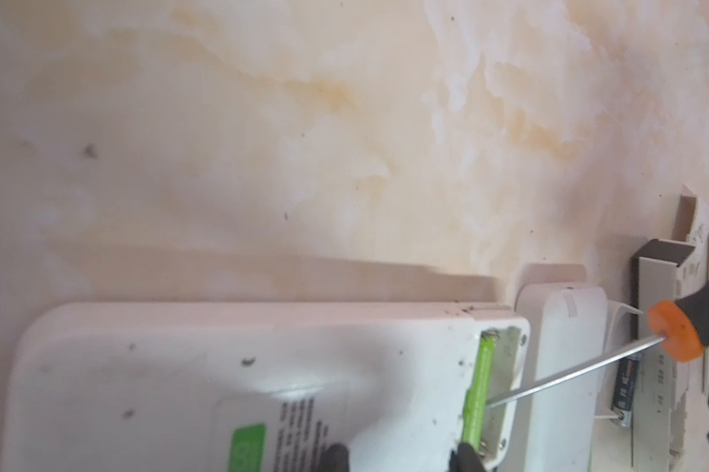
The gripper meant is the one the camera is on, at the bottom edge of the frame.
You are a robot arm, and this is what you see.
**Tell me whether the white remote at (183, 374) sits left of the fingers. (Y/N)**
Y

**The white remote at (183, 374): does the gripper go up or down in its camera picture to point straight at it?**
up

